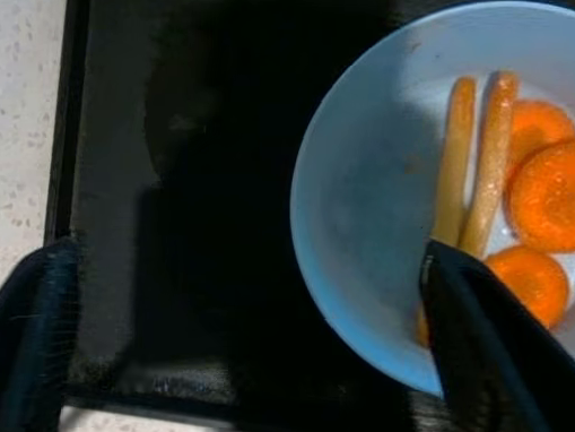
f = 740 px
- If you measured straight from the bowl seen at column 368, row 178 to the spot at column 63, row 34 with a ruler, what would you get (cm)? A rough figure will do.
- 13 cm
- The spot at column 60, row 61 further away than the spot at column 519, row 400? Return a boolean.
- true
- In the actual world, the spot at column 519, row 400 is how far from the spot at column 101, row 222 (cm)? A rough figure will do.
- 22 cm
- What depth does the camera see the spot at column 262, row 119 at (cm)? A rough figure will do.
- 29 cm
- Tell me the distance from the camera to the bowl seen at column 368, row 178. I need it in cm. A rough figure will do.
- 28 cm
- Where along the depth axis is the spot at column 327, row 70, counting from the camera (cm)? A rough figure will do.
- 29 cm
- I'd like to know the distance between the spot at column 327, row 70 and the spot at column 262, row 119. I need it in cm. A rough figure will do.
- 3 cm
